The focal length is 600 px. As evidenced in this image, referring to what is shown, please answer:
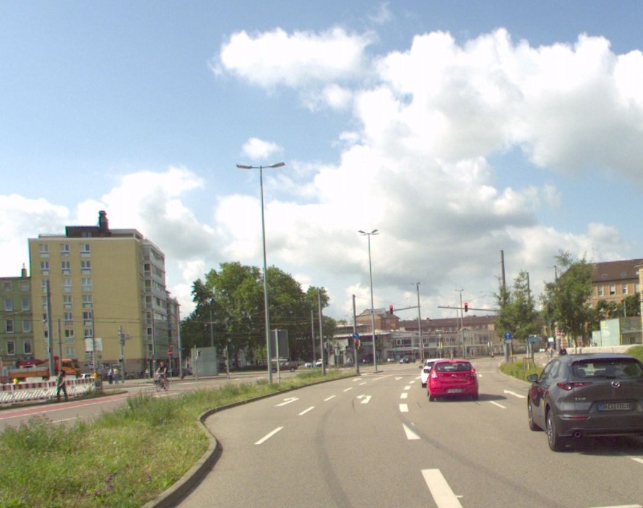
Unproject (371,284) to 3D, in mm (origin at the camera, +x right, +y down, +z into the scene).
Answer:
(5486, 3165, 62536)

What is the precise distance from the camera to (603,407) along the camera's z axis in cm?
789

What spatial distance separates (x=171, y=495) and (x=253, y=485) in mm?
1039

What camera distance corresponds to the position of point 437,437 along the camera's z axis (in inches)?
426

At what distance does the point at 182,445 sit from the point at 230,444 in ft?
5.80

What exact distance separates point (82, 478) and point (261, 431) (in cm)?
556

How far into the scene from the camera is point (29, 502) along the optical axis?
6780 mm

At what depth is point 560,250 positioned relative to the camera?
2257 centimetres

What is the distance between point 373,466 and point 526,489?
2.60 metres

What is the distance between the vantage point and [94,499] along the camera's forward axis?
6.78 metres

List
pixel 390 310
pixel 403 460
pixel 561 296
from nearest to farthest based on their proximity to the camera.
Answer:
pixel 403 460, pixel 561 296, pixel 390 310

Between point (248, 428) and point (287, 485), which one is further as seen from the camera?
point (248, 428)

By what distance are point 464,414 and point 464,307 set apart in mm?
39830

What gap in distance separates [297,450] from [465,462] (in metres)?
3.22

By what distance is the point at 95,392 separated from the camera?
36.8 metres

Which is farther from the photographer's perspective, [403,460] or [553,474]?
[403,460]

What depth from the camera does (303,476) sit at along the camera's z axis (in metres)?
7.69

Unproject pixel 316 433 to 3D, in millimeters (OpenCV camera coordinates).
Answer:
(-69, 3715, 12395)

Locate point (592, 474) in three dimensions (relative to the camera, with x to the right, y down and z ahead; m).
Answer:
(3.34, 2.66, 6.63)

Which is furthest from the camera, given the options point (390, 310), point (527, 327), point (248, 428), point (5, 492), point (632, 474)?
point (390, 310)

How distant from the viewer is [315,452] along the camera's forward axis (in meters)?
9.80

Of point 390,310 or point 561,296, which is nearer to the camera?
point 561,296

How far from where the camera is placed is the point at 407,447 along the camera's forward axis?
9712 mm
